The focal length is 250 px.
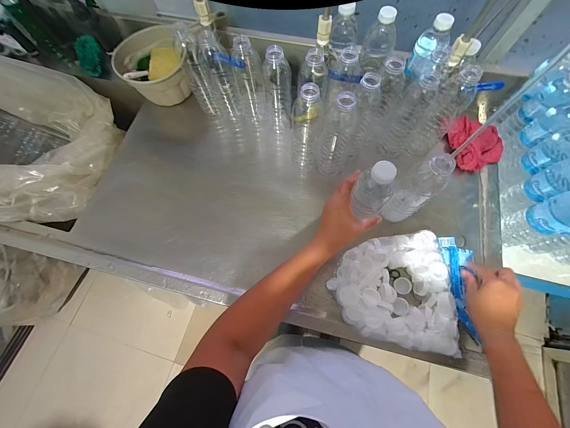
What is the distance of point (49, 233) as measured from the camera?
546mm

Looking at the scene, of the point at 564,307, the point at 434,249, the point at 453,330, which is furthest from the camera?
the point at 564,307

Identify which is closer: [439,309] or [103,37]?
[439,309]

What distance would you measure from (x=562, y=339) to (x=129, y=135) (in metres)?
1.897

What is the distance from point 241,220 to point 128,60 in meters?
0.499

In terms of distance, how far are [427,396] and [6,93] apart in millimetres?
1805

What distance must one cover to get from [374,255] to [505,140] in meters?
0.437

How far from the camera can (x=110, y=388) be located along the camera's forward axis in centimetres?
139.7

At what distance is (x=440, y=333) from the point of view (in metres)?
0.426

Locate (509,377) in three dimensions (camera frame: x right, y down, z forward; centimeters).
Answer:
(31.4, 22.9, 34.8)

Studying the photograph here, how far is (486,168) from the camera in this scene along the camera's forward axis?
564 millimetres

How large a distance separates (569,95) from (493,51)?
0.547ft

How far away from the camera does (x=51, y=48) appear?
0.729m

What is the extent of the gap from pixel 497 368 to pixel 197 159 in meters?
0.747

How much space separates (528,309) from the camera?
1.267 meters

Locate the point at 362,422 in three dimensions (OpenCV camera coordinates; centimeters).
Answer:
(7.1, 19.0, 22.6)

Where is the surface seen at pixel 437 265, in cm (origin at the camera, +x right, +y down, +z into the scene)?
(28.2, 9.5, 45.9)

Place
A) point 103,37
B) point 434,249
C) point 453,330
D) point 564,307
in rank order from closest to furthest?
point 453,330, point 434,249, point 103,37, point 564,307

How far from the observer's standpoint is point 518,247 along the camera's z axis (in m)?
0.543

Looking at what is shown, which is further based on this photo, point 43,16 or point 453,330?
point 43,16

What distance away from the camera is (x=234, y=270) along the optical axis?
1.674 feet

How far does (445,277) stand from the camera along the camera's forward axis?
0.453m

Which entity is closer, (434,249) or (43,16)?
(434,249)
